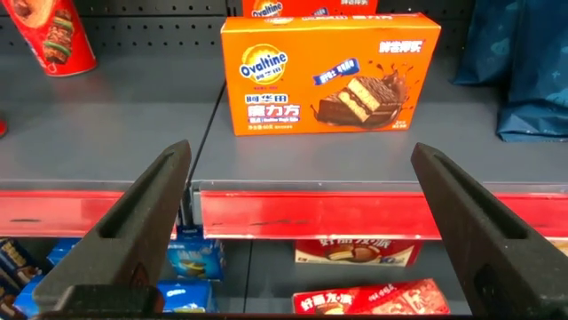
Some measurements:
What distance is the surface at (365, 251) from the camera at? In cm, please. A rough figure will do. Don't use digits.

sixty-one centimetres

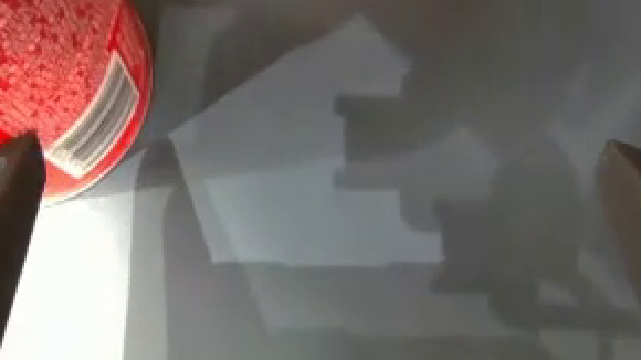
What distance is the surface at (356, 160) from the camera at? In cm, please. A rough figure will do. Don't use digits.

twenty centimetres

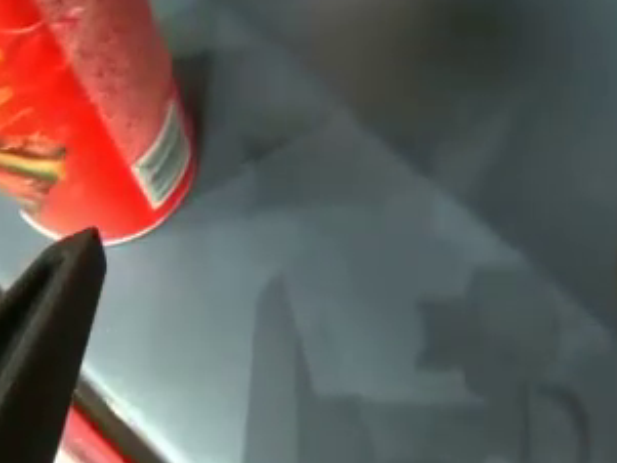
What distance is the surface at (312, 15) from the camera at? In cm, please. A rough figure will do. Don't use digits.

twenty-eight centimetres

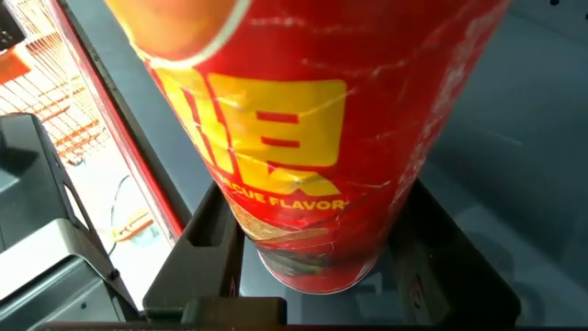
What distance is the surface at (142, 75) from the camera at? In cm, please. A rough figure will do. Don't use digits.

twenty-seven centimetres

